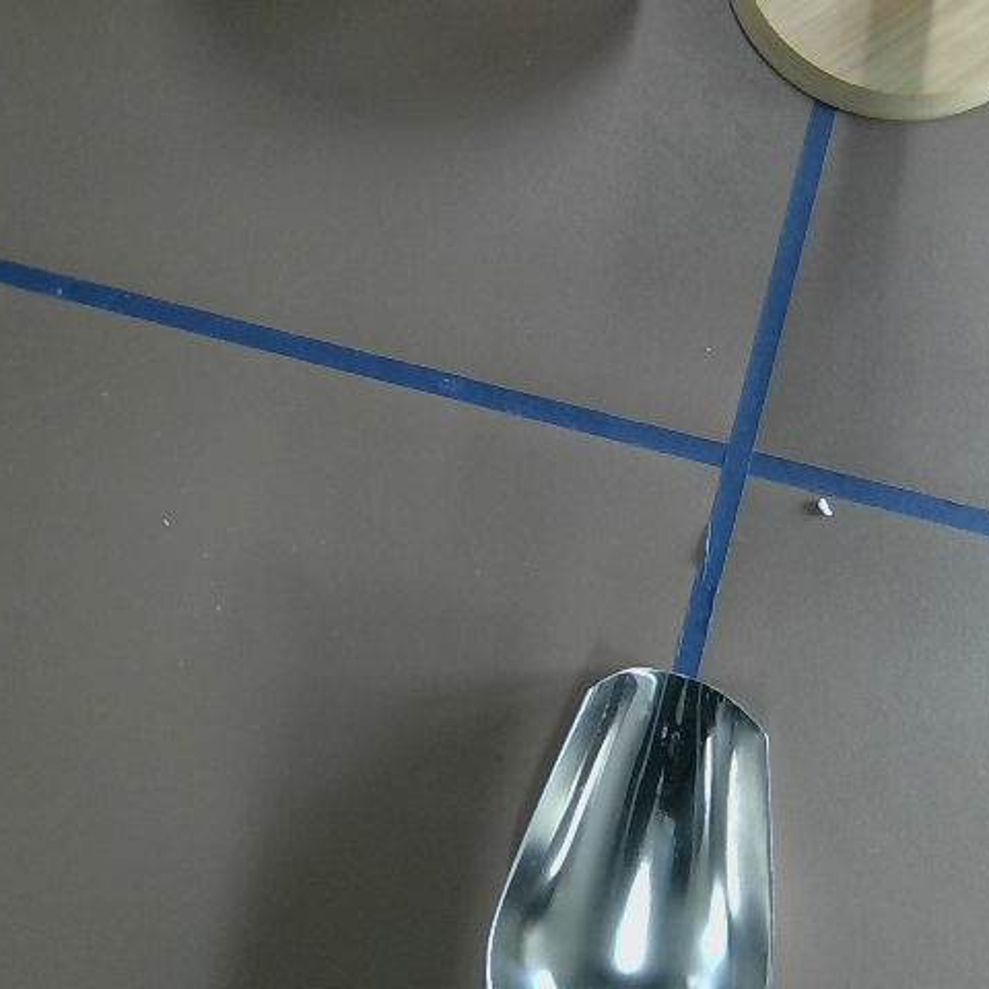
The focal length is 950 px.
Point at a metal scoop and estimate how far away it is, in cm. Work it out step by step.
Pixel: (639, 880)
Edges: (528, 829), (769, 829)
Apparent span = 769 - 528 = 241 px
True span ≈ 9.0 cm
Depth = focal length × true span / apparent span = 950 × 9.0 / 241 = 35.5 cm
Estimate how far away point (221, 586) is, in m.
0.377
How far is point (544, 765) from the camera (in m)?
0.369
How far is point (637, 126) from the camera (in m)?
0.404
